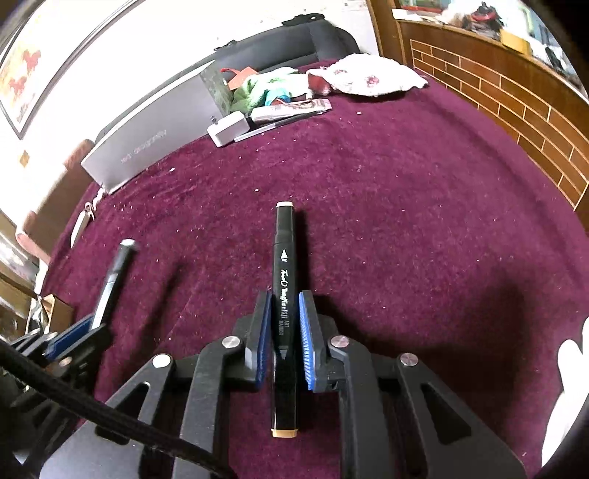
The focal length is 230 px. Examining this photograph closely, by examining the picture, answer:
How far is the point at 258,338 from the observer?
80 millimetres

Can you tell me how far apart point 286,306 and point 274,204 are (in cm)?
9.0

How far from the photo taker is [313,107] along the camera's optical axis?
9.84 inches

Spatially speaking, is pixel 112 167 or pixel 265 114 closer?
pixel 265 114

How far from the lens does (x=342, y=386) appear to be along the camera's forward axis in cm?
6.3

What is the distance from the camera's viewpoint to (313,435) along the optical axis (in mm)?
83

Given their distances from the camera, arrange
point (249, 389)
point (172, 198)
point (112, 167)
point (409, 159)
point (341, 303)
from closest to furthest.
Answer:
point (249, 389)
point (341, 303)
point (409, 159)
point (172, 198)
point (112, 167)

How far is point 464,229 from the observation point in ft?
0.375

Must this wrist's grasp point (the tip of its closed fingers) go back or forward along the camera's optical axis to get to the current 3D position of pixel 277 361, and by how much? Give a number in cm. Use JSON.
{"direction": "back", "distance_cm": 2.7}

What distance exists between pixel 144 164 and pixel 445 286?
43.0 centimetres

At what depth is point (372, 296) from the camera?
0.117 metres

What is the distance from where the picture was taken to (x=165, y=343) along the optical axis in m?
0.140

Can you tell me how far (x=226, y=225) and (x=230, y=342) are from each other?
12.3 cm

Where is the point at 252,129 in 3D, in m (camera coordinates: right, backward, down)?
(-0.040, -0.270, -0.147)

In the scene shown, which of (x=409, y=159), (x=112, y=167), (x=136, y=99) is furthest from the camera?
(x=136, y=99)

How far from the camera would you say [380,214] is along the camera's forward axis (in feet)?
0.471

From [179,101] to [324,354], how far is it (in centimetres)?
34.2

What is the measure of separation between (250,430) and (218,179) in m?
0.224

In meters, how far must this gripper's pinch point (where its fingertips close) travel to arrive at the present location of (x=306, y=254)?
0.036

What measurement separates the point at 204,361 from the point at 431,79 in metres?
0.414

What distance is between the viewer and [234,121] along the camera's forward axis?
0.254 m

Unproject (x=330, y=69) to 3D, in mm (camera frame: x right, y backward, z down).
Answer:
(64, -237, -235)

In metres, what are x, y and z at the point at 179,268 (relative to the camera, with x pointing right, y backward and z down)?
(-0.088, -0.177, 0.022)

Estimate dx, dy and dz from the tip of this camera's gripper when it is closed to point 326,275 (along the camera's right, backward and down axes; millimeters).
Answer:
(25, -4, -16)

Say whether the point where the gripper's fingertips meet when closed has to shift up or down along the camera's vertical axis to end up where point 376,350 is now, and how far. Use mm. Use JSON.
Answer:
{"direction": "down", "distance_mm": 19}

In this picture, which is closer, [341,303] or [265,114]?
[341,303]

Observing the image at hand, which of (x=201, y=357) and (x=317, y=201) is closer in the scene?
(x=201, y=357)
